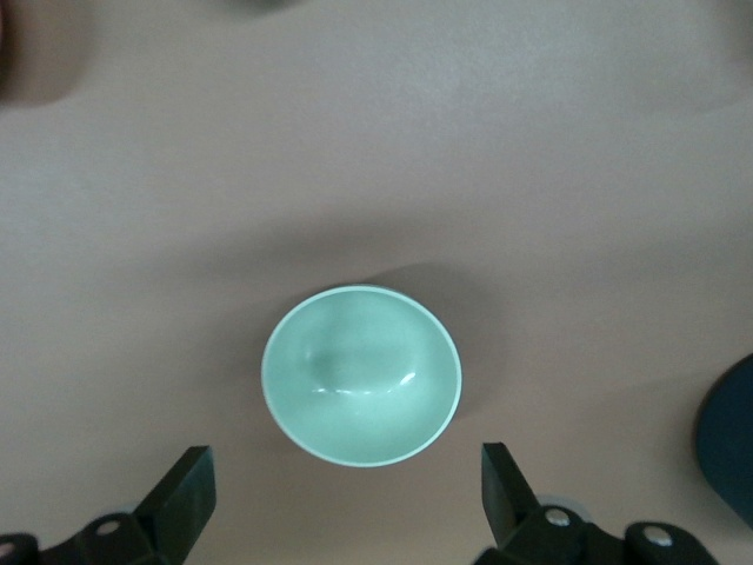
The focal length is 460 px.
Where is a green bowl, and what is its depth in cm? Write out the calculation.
Position in the image: (361, 364)
Edges: (293, 308), (428, 443)
Size in the image = √((428 - 293)² + (443 - 308)²) = 191 px
Physical size ≈ 13.4 cm
Depth = focal length × physical size / size in the image = 460 × 13.4 / 191 = 32.3 cm
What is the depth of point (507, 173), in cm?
31.7
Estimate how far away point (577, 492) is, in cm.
38.8
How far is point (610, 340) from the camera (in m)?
0.348
